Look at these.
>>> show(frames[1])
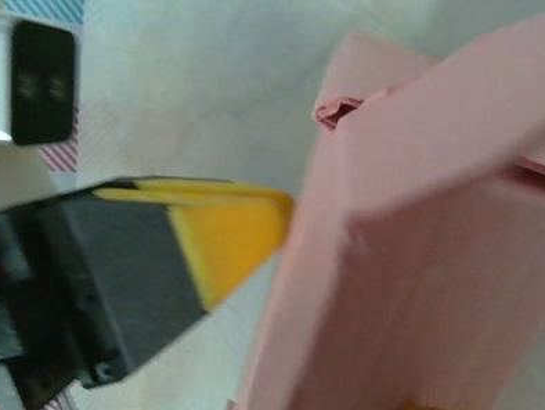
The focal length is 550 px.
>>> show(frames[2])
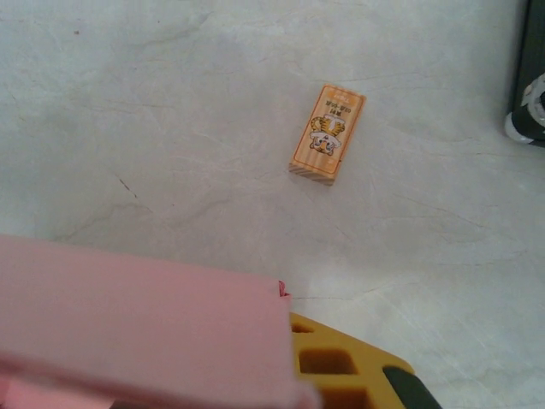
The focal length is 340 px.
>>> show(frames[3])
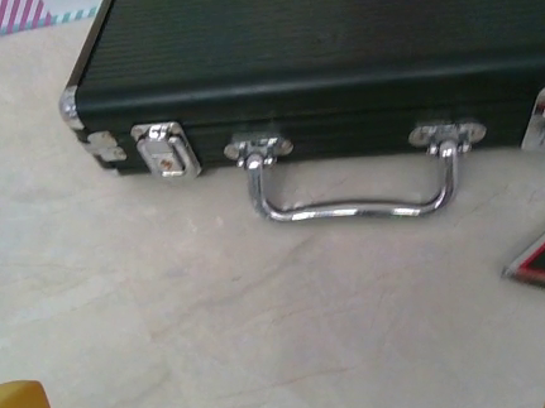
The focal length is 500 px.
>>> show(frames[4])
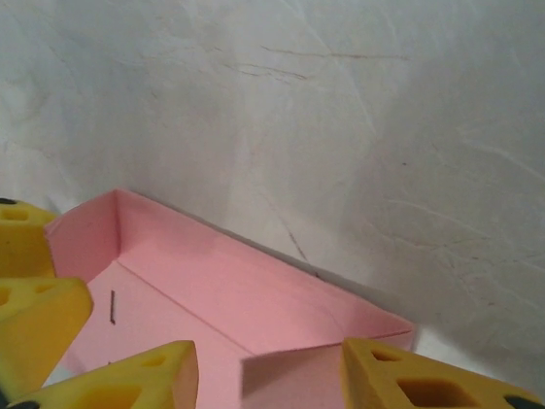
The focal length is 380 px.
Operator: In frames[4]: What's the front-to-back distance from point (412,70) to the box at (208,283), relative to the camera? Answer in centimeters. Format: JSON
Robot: {"value_cm": 5.0}
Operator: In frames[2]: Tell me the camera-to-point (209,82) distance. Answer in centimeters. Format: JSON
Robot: {"value_cm": 23.3}
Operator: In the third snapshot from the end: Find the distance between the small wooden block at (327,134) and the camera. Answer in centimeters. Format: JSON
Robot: {"value_cm": 20.5}
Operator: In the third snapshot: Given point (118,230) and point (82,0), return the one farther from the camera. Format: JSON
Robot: {"value": "point (82,0)"}
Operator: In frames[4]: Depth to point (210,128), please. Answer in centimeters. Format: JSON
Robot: {"value_cm": 14.2}
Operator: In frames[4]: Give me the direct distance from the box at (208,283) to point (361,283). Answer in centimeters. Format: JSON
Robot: {"value_cm": 6.3}
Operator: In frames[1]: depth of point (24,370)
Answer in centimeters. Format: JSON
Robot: {"value_cm": 16.6}
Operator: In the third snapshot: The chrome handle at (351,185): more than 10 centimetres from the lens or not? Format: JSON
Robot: {"value": true}
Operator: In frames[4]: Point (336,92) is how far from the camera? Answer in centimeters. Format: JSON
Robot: {"value_cm": 11.0}
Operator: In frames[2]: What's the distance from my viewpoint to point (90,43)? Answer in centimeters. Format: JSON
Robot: {"value_cm": 24.3}
